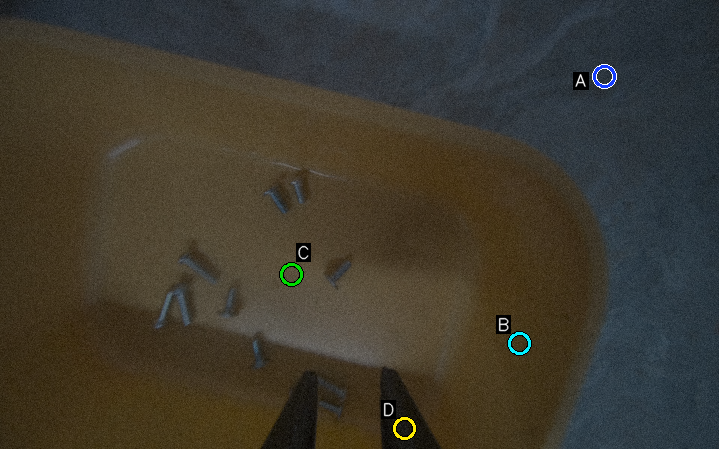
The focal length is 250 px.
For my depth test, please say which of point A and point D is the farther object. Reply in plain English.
Point A is the farther one.
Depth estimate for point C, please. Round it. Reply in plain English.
Somewhere near 15 centimeters.
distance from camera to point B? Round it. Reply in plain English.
That's 10 centimeters.
